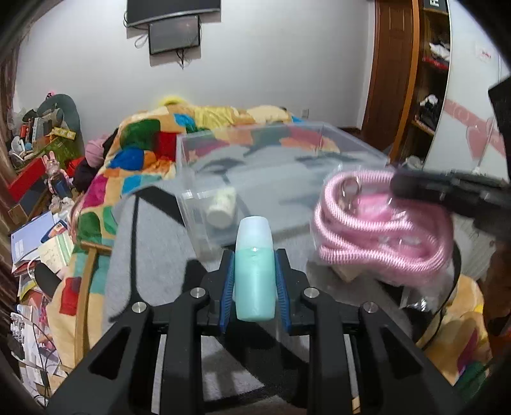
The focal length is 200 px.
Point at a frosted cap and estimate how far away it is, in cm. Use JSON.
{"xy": [254, 233], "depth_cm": 12.5}
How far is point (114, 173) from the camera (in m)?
0.480
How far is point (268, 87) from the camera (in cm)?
158.6
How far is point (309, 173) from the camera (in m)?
0.179
